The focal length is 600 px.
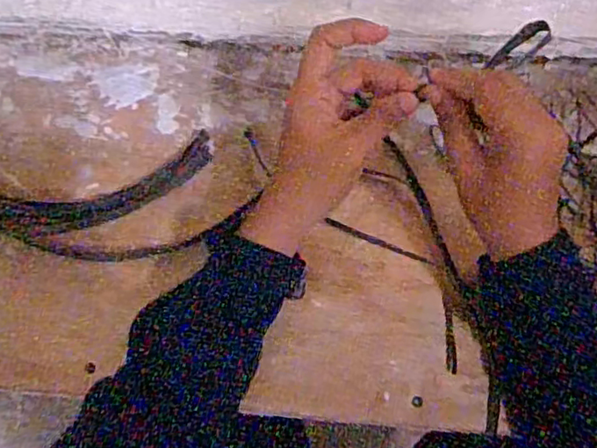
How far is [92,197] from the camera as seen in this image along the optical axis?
491mm

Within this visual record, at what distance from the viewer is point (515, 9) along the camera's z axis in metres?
0.455

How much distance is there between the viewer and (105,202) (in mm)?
487

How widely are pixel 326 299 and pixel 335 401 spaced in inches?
2.85

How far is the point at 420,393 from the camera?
41.7 cm

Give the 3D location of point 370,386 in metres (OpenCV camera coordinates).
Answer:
(0.051, 0.114, 0.423)

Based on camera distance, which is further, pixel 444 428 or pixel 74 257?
pixel 74 257

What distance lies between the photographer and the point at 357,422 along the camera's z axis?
1.359 feet

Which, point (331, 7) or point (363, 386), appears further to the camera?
point (331, 7)

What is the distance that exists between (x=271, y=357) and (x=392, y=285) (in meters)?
0.103

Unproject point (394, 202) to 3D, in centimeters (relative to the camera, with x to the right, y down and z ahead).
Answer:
(7.4, -1.6, 45.9)

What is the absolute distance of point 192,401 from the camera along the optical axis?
0.405m

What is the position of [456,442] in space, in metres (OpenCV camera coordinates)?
(0.108, 0.148, 0.404)

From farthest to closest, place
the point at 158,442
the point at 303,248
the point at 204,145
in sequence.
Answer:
the point at 204,145 > the point at 303,248 > the point at 158,442

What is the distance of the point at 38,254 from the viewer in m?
0.478

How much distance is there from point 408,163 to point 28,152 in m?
0.309

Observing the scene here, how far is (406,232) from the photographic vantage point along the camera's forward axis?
1.484ft

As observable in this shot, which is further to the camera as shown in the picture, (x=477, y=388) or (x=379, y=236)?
(x=379, y=236)

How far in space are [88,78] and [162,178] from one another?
0.118 meters

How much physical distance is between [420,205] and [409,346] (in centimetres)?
10.6

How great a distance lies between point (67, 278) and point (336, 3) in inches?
11.69

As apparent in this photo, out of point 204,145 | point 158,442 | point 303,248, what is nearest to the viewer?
point 158,442

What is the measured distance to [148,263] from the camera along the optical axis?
18.35 inches
